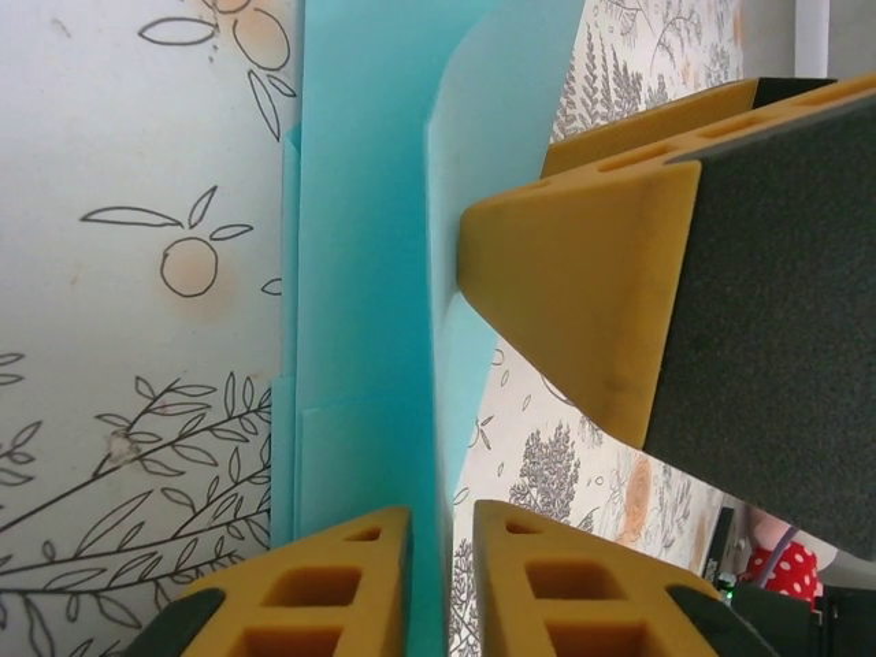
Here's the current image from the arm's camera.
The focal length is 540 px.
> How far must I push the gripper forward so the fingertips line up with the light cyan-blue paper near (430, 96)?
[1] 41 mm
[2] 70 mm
[1] 41 mm
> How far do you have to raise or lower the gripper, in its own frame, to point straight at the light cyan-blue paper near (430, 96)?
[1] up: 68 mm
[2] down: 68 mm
[1] up: 68 mm
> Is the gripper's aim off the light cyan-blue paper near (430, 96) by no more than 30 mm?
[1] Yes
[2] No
[2] No
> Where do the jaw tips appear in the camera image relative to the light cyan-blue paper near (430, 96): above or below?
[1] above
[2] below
[2] below
